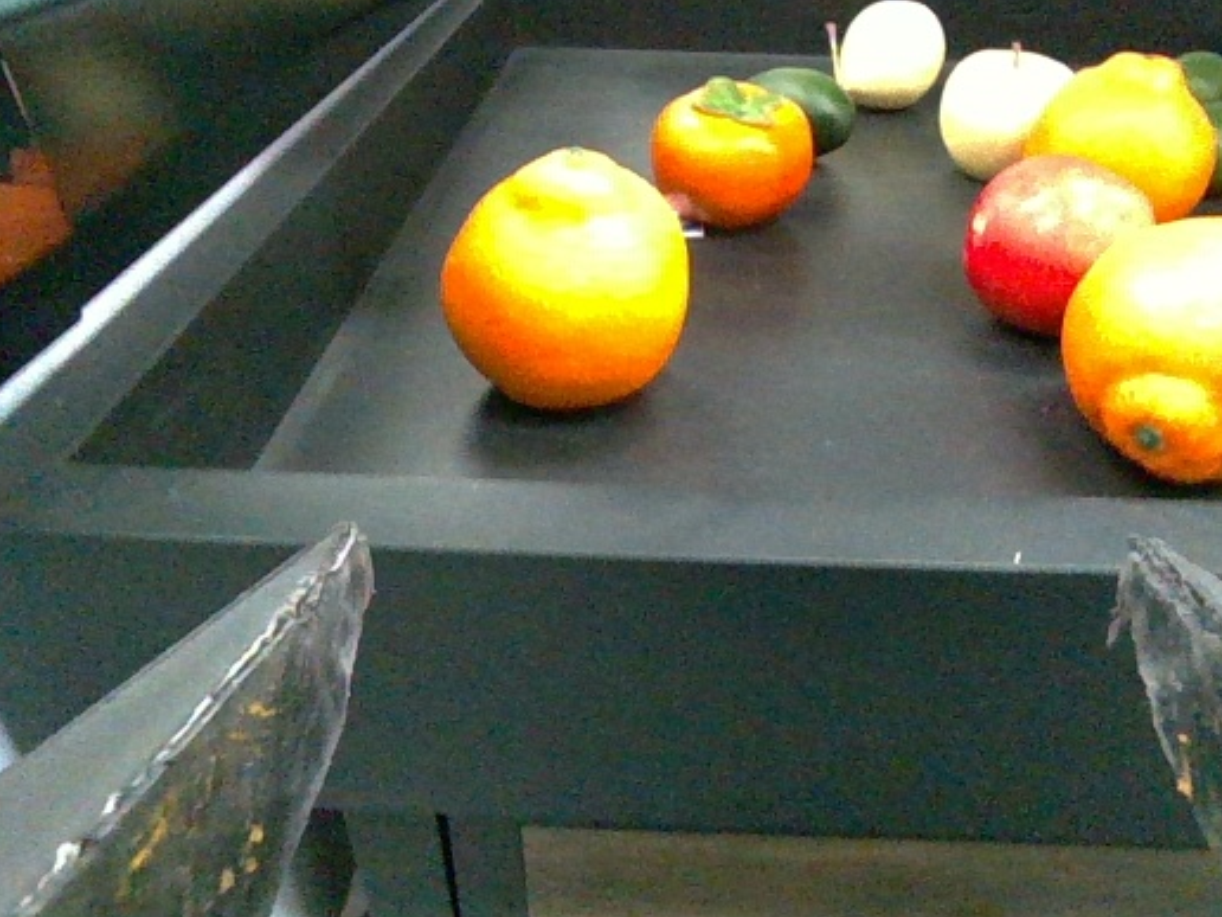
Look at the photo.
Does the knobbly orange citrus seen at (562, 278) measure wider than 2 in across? yes
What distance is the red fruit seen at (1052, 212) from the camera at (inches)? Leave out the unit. 14.9
